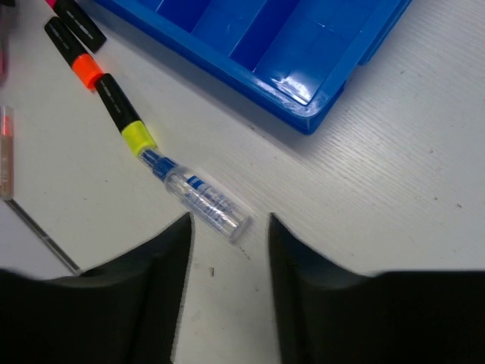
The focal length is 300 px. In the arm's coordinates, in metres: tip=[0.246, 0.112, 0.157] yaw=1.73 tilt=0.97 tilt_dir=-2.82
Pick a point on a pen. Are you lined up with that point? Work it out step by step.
Pen: at (201, 198)
Going straight down, the gripper lands at: (271, 213)
Offset right in the image: about -0.062 m
Offset up in the image: about 0.014 m
Image right, in the arm's axes = (cos(yaw), sin(yaw)) = (cos(1.73), sin(1.73)) = (-0.159, 0.987)
Image up, in the arm's axes = (-sin(yaw), cos(yaw)) = (-0.987, -0.159)
Move = offset right * image right + offset up * image up = -0.062 * (-0.159, 0.987) + 0.014 * (-0.987, -0.159) = (-0.004, -0.063) m
New position = tip + move = (0.246, 0.112) + (-0.004, -0.063) = (0.242, 0.049) m
Length of the move = sqrt((-0.004)^2 + (-0.063)^2) = 0.063 m
Lined up (within 0.02 m)? 0.063 >= 0.02, so no
